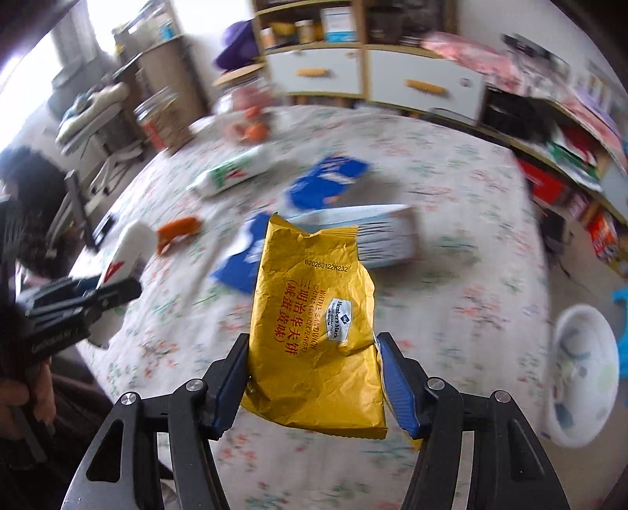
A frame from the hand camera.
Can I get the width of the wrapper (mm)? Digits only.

57

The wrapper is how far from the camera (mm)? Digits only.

111

